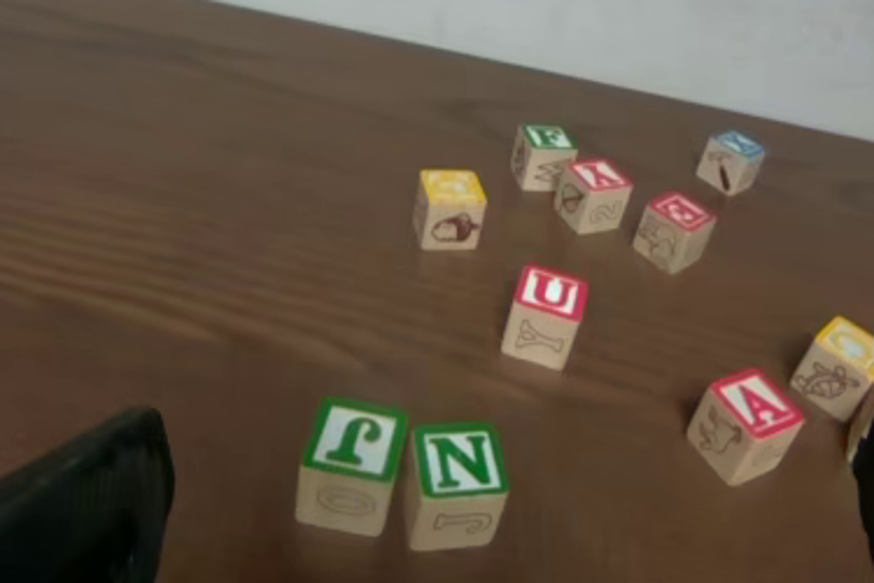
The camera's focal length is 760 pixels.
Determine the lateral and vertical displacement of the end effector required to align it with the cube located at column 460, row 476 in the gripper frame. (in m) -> left: 0.015 metres; down: 0.122 metres
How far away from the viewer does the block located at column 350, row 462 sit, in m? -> 0.242 metres
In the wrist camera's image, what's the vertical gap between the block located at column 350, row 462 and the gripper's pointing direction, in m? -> down: 0.115 metres
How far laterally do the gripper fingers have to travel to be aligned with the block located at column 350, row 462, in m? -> left: 0.050 metres
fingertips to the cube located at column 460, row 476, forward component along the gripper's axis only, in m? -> 0.108 metres
